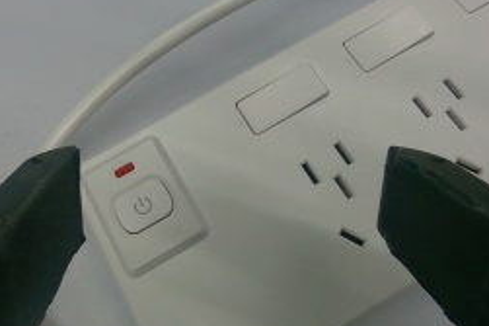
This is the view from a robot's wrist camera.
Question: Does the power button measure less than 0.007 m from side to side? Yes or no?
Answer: No.

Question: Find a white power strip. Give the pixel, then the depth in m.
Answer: (382, 108), 0.140 m

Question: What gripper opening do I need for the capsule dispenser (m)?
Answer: I can't see the capsule dispenser here.

